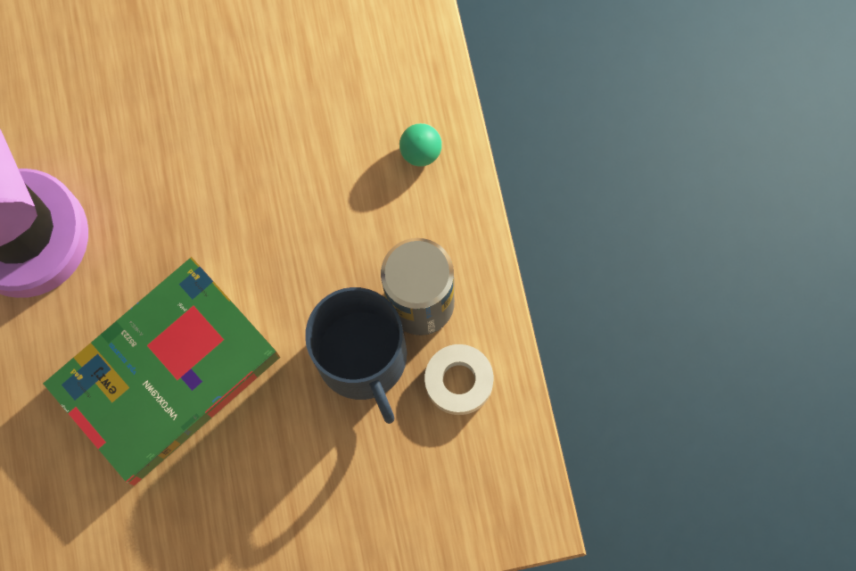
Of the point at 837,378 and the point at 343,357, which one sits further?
the point at 837,378

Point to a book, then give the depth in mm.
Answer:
[161,371], 1270 mm

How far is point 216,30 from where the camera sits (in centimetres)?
139.1

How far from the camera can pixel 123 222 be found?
134.2 cm

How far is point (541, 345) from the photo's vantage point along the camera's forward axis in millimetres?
2078

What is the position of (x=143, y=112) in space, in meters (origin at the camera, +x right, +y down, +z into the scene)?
(-0.293, -0.178, 1.370)

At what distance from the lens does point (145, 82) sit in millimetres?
1379

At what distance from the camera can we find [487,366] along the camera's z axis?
4.192 feet

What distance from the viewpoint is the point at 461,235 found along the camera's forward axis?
133.0 cm

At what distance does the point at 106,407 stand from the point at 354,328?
248mm

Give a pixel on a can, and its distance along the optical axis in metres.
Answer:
(419,285), 1.193 metres

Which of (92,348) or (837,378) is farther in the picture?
(837,378)

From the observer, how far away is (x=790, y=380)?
2.055m

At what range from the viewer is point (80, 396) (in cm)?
126.6

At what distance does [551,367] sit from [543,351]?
0.088ft

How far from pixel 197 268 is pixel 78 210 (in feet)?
0.443

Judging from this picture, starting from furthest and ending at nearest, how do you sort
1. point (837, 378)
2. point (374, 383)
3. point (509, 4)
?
point (509, 4), point (837, 378), point (374, 383)

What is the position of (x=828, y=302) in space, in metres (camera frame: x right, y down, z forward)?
(0.627, 0.027, 2.083)

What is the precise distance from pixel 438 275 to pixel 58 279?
15.37 inches
